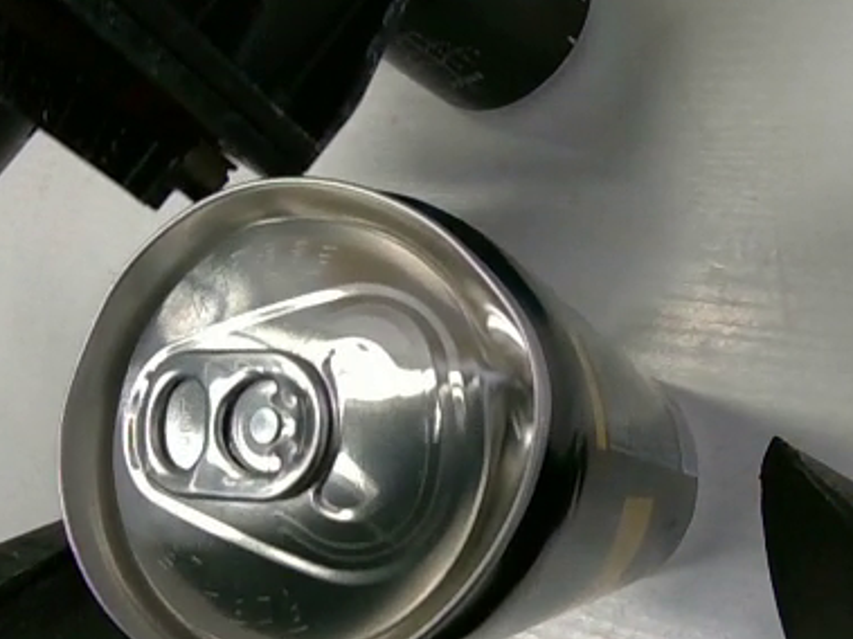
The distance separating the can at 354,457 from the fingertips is 2.5 inches.
